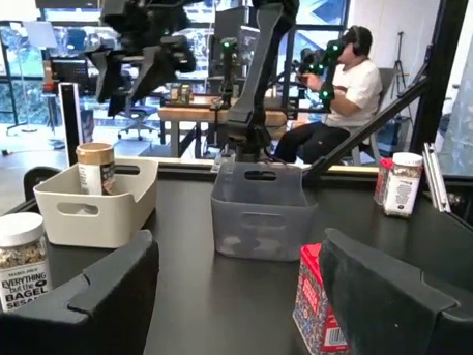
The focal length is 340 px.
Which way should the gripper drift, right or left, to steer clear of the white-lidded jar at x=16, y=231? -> right
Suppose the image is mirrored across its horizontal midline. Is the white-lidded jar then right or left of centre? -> left
